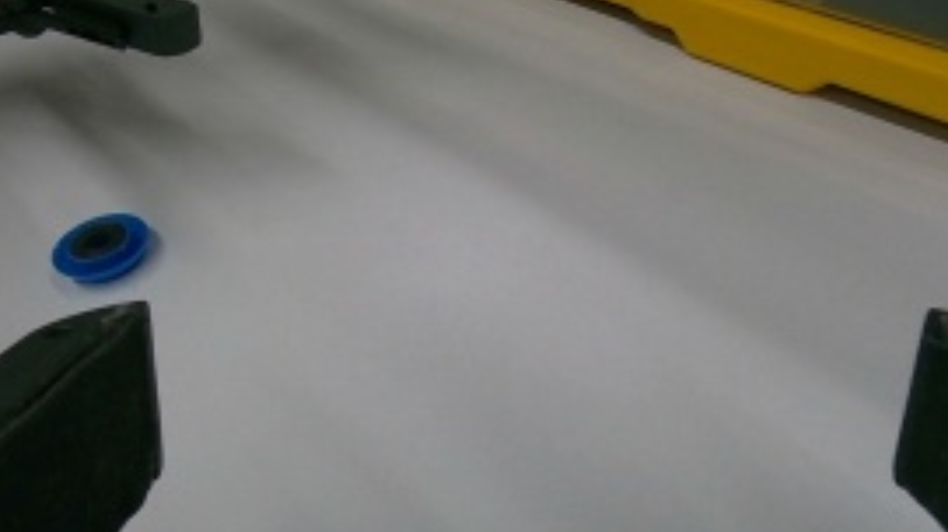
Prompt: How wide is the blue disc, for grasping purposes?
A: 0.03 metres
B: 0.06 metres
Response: A

